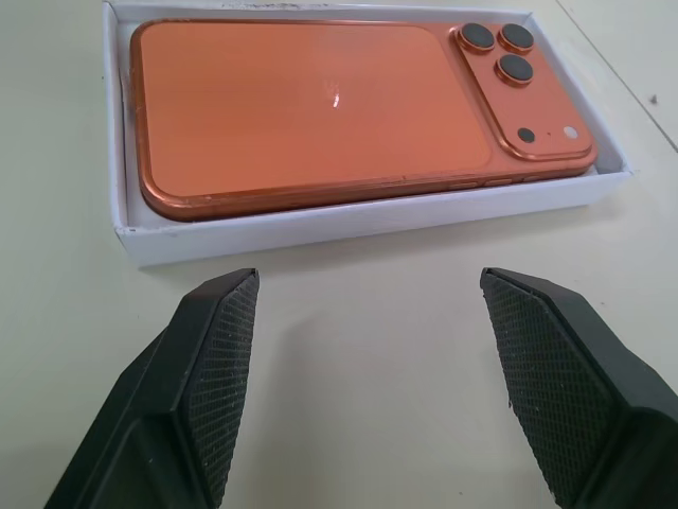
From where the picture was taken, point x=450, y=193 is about 0.140 m away.
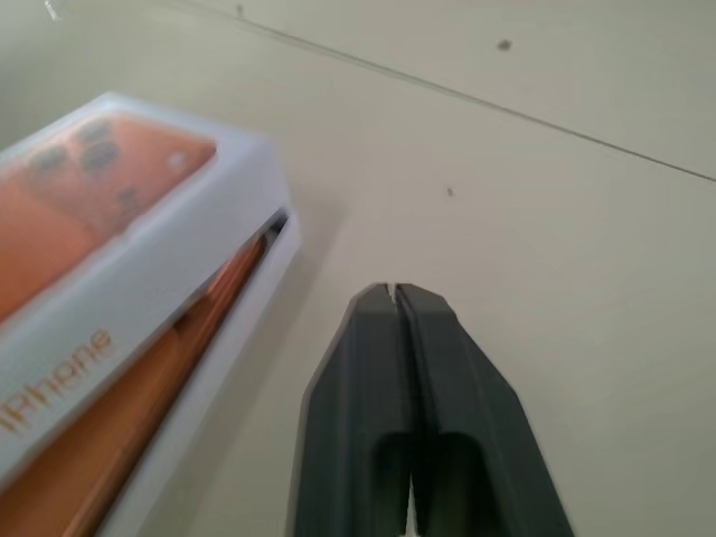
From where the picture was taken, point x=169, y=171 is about 0.134 m away.
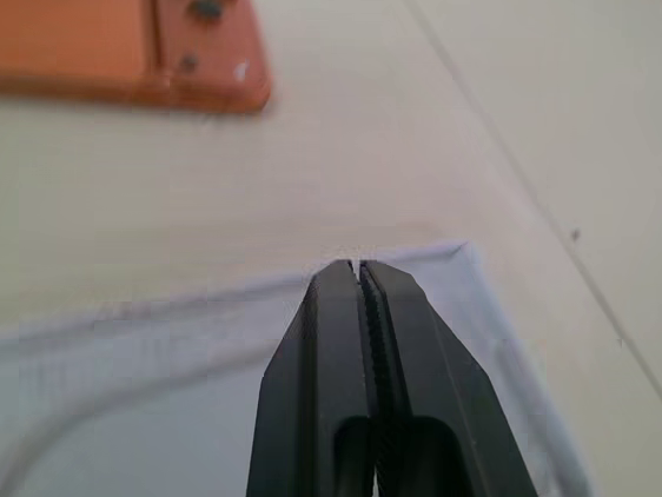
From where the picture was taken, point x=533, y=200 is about 0.235 m away.
